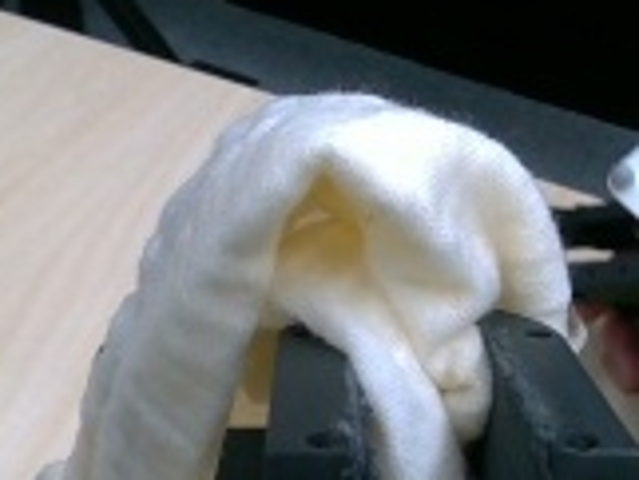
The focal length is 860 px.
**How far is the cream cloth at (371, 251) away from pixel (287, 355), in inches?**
0.6in.

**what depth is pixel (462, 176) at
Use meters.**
0.103m.

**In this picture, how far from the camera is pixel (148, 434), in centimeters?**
11.8cm.

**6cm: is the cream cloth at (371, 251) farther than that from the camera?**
Yes.

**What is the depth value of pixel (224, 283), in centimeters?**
9.8cm.

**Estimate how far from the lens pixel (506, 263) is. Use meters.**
0.110m.

